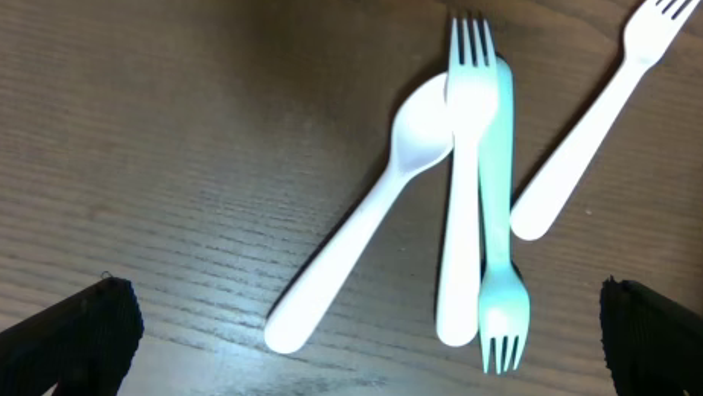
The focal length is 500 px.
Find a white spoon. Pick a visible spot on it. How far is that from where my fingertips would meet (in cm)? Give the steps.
Where the fingertips would meet: at (358, 306), depth ≈ 9.5 cm
White spoon: at (423, 128), depth ≈ 23.8 cm
Ahead = object depth - fingertip depth = 23.8 - 9.5 = 14.3 cm
Right of the fingertips ≈ 3.0 cm
Down from the fingertips ≈ -3.5 cm
Distance = sqrt(ahead^2 + right^2 + down^2) = sqrt(14.3^2 + 3.0^2 + (-3.5)^2) = 15.0 cm
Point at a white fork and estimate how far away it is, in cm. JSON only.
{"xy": [659, 17], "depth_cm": 25.4}
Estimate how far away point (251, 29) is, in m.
0.237
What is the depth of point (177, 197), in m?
0.235
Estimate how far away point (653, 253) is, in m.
0.261
